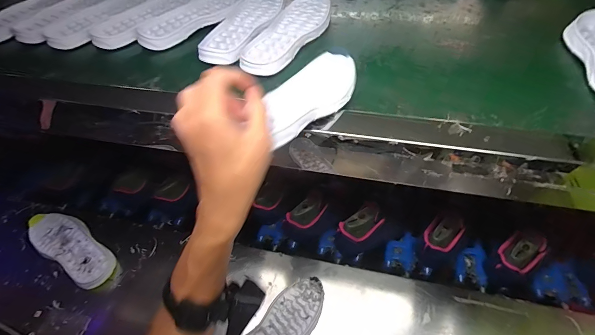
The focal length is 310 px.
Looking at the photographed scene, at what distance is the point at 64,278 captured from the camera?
2.111ft

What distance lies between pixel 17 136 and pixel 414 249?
1104 mm

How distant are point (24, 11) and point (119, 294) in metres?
0.593

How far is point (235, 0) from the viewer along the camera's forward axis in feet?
1.980

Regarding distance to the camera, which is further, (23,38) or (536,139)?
(23,38)

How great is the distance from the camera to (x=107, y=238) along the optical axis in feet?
2.314

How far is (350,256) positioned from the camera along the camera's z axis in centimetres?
66.3

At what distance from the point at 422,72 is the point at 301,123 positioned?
214mm

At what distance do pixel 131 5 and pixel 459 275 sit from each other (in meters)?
0.840

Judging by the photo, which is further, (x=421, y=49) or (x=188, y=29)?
(x=188, y=29)

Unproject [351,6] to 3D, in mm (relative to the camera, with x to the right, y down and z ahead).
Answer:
(99, -295, 574)

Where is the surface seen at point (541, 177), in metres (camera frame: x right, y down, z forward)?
(0.276, 0.011, 0.355)

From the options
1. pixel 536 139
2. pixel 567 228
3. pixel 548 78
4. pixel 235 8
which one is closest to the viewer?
pixel 536 139

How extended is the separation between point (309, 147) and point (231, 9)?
34.9 centimetres

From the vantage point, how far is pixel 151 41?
528 millimetres

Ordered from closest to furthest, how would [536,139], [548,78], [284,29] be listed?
[536,139], [548,78], [284,29]

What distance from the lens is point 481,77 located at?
1.412ft

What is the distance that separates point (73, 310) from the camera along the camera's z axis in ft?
1.991

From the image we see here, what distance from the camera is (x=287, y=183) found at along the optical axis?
0.698 m

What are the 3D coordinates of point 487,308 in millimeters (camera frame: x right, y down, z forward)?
(329, 245, 543)

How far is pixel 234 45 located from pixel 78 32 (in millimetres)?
285

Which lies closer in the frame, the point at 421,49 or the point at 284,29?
the point at 421,49

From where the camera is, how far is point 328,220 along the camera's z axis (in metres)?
0.688
